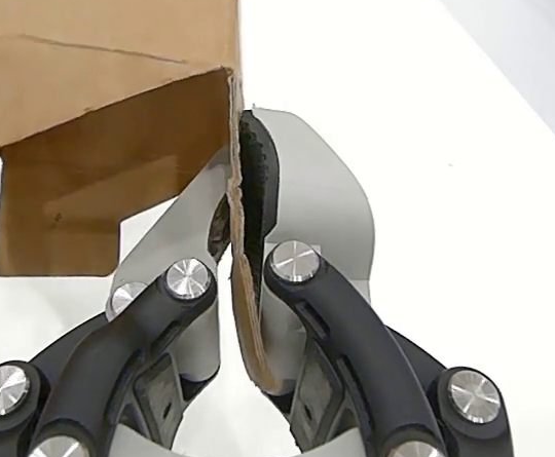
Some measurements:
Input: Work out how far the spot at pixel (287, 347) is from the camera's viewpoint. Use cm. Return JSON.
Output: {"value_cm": 8.9}
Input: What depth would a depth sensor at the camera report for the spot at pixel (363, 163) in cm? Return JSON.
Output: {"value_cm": 39.6}
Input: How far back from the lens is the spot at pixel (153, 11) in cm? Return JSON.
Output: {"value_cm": 7.4}
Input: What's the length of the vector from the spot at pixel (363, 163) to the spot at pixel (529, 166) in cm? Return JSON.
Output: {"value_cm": 16.4}
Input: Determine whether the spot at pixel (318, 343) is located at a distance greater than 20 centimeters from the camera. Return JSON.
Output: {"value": false}
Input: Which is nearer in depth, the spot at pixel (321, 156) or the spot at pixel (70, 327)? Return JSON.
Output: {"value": "spot at pixel (321, 156)"}
